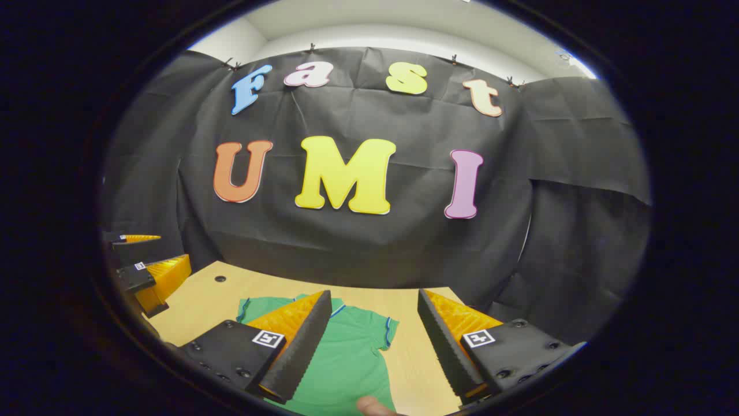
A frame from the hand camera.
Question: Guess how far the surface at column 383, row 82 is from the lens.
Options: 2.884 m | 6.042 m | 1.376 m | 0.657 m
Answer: 0.657 m

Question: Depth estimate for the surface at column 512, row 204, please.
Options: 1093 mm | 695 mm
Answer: 695 mm

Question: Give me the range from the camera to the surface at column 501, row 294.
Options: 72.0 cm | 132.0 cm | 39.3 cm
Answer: 72.0 cm

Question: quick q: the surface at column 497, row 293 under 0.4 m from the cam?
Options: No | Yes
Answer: No

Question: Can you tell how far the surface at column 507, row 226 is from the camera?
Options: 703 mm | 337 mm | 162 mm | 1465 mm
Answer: 703 mm

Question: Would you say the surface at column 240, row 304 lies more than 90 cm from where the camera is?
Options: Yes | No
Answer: No

